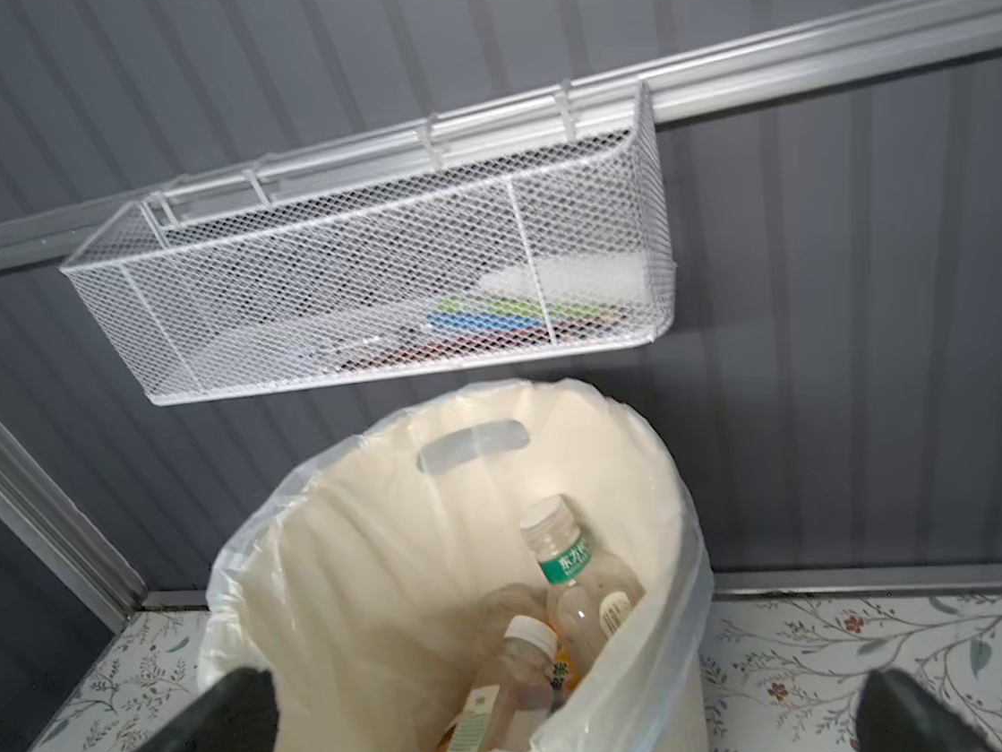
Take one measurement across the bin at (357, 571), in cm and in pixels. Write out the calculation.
Actual span ≈ 25.2 cm
Edges: (202, 645), (698, 641)
Span in the image = √((698 − 202)² + (645 − 641)²) = 496 px
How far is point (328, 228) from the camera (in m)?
0.343
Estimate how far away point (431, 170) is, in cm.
42.0
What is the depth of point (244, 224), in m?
0.467
